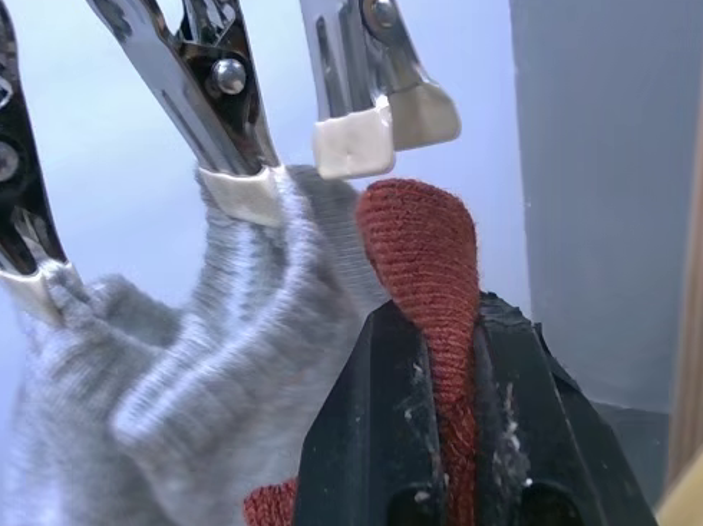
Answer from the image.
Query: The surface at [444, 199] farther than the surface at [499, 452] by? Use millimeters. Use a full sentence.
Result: From the camera, the surface at [444, 199] is more distant than the surface at [499, 452] by 24 mm.
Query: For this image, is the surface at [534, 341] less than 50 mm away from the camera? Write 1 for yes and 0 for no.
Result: 0
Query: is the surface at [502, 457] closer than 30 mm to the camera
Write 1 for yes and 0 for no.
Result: 0
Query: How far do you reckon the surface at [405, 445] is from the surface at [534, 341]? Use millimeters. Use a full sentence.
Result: Between the surface at [405, 445] and the surface at [534, 341], the distance is 24 mm.
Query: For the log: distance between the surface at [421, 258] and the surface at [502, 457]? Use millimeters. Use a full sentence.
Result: The estimated distance from the surface at [502, 457] to the surface at [421, 258] is 31 mm.
